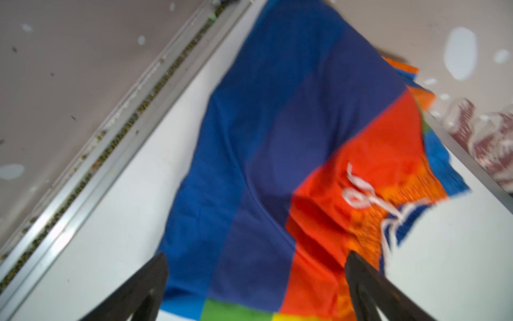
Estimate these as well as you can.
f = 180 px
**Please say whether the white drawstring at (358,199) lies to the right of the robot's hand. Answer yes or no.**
Yes.

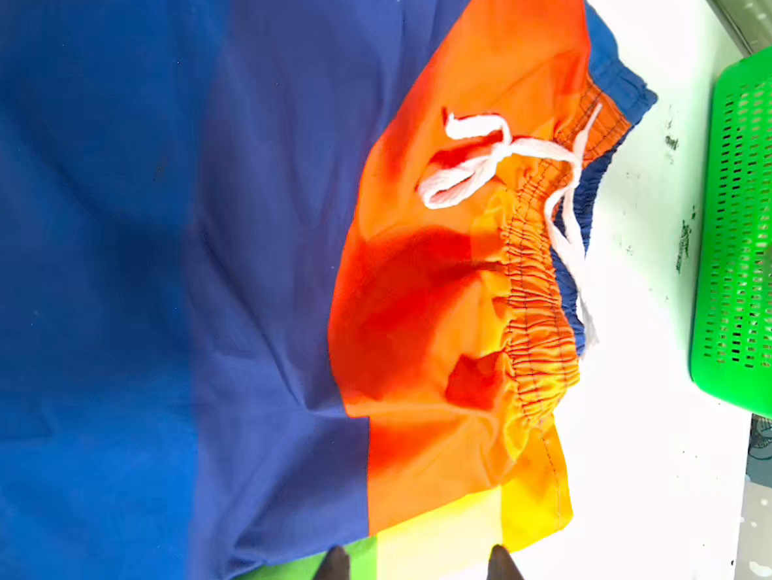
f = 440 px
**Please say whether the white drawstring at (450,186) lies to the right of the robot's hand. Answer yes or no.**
Yes.

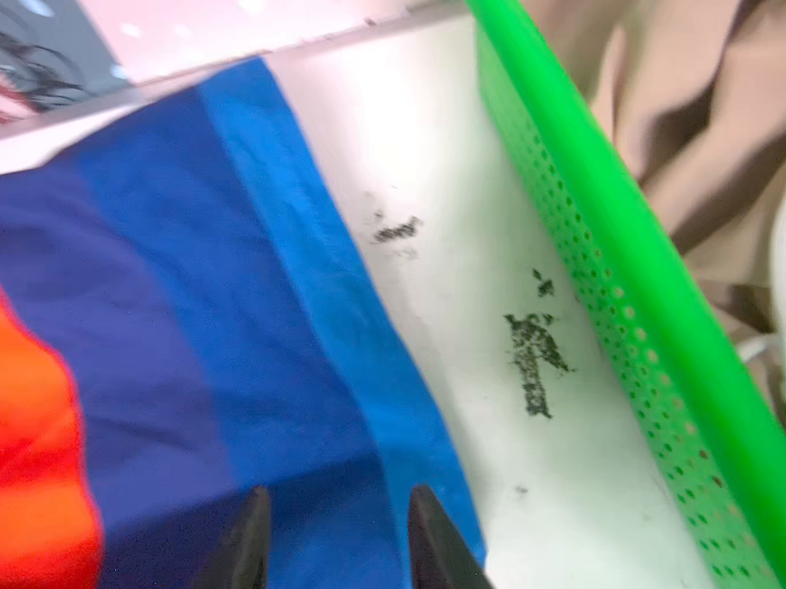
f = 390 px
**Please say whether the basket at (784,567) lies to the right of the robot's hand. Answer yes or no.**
Yes.

